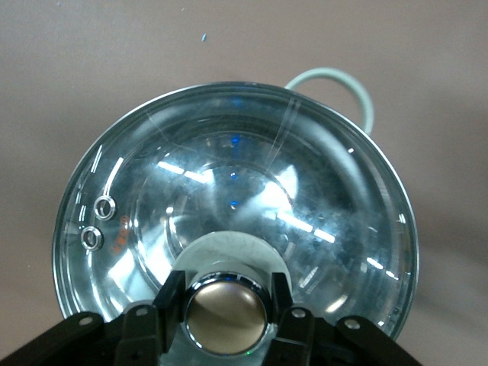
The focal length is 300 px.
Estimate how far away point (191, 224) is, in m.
0.205
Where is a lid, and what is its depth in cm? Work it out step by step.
Position in the image: (258, 160)
Opposite edges: (64, 194), (411, 216)
Size in the image = sqrt((411 - 64)**2 + (216 - 194)**2) = 348 px
Actual size ~ 22.3 cm
Depth = focal length * actual size / size in the image = 300 * 22.3 / 348 = 19.2 cm
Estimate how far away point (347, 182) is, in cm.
19.2
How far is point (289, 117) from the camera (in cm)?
18.5
